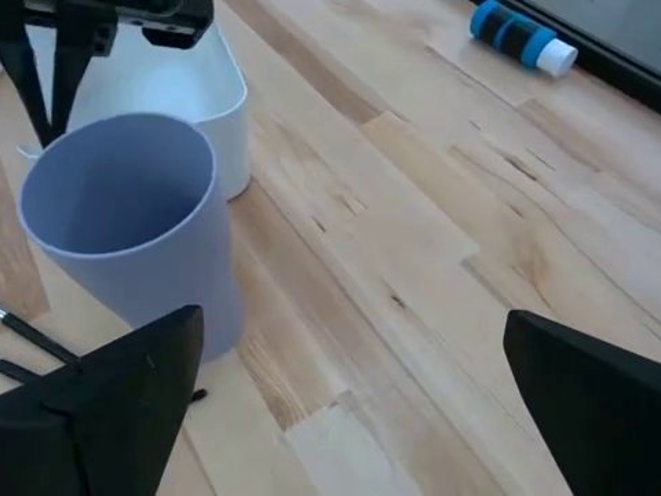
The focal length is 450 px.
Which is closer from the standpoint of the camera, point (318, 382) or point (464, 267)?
point (318, 382)

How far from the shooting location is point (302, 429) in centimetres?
24.1

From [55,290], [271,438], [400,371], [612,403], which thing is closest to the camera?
[612,403]

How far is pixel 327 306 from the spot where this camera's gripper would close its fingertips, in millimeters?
175

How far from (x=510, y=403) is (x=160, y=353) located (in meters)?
0.225

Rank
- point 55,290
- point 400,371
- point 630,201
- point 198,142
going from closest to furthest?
point 198,142 → point 400,371 → point 55,290 → point 630,201

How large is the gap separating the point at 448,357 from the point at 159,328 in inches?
8.31

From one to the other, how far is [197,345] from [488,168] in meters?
0.307

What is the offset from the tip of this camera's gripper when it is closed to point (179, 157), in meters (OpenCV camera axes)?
(-0.075, -0.060, 0.090)

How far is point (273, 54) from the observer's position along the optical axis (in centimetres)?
43.8

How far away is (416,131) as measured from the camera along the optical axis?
1.235 feet

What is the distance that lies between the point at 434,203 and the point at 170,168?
7.79 inches

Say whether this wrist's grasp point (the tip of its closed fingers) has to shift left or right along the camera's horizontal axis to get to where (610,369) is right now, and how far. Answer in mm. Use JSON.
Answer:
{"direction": "right", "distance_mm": 40}

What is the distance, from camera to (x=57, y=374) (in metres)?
0.068

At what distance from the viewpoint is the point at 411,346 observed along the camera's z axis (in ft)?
0.885

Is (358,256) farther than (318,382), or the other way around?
(358,256)

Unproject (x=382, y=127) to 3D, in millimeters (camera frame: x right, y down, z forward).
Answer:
(43, -102, 379)

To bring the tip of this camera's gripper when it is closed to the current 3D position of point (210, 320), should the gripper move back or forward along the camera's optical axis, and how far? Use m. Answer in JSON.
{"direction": "forward", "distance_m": 0.112}

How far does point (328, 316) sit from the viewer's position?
11.02 inches

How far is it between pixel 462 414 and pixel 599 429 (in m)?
0.182

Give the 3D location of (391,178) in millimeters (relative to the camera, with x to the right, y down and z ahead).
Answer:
(47, -54, 346)

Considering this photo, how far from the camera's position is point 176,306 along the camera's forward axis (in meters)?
0.195

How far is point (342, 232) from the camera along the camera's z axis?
1.039ft

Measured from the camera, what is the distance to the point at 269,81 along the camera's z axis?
414mm

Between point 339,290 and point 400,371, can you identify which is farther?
point 339,290

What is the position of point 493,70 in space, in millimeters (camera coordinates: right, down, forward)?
(154, -167, 425)

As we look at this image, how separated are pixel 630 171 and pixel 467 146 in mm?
125
